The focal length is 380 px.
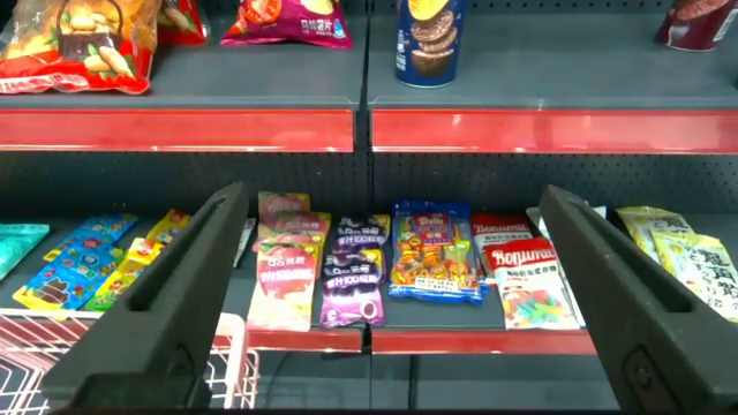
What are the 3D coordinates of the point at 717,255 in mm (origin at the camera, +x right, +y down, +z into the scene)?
(670, 74, 718)

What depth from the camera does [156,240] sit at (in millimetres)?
760

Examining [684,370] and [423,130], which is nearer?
[684,370]

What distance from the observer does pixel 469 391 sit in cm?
93.9

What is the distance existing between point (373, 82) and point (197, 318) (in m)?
0.35

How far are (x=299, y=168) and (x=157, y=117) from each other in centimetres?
40.1

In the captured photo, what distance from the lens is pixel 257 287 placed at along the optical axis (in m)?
0.68

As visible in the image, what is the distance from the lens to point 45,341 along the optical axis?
0.48 meters

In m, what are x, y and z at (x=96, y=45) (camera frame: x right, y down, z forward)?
(-0.273, -0.171, 0.370)

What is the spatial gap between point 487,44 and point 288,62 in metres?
0.24

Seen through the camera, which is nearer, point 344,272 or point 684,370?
point 684,370

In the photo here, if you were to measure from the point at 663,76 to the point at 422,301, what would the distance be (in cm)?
45.7

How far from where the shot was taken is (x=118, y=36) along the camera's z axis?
1.236 ft

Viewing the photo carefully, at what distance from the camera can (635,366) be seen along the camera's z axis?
0.267 feet

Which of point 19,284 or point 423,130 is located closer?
point 423,130

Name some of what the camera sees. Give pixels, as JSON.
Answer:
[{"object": "pink wire cart", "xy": [234, 361]}]

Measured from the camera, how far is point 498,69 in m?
0.40

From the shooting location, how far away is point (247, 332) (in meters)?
0.42
